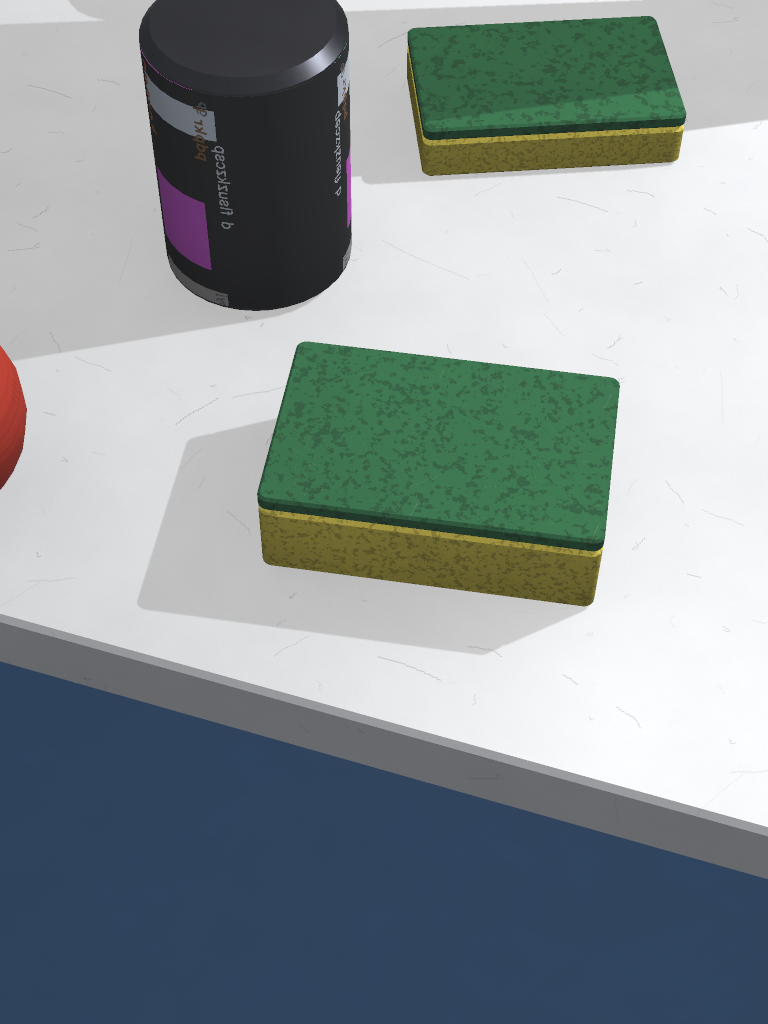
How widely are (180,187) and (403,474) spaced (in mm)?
146

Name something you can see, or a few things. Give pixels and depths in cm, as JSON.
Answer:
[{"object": "sponge", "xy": [440, 473], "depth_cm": 54.9}]

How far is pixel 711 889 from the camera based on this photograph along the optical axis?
1484 millimetres

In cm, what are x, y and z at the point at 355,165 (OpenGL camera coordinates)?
(-1.2, 14.7, -70.5)

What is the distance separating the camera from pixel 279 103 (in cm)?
57.0

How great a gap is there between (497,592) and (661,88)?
10.17 inches

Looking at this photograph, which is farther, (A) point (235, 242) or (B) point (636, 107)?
(B) point (636, 107)

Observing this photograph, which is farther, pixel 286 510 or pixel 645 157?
pixel 645 157

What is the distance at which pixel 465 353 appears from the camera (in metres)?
0.636

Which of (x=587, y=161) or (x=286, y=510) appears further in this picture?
(x=587, y=161)

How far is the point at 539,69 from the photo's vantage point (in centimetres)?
70.5

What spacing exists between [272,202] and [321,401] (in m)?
0.084

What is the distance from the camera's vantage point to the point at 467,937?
145.5 cm

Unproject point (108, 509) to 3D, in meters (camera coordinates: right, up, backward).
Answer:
(-0.097, 0.001, -0.587)

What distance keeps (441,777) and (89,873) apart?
1016 millimetres

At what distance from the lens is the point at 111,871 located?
1.493 metres

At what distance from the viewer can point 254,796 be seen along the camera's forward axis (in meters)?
1.541

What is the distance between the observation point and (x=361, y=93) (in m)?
0.735
